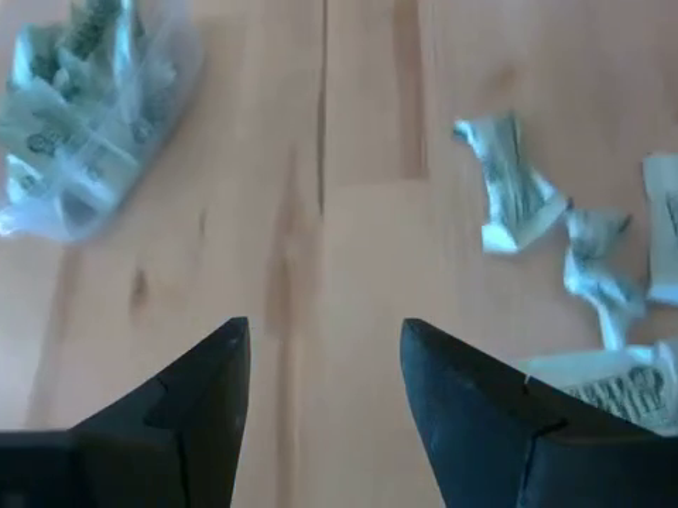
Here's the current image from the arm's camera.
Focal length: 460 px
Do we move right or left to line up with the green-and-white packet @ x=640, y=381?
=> right
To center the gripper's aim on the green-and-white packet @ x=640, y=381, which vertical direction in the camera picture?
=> down
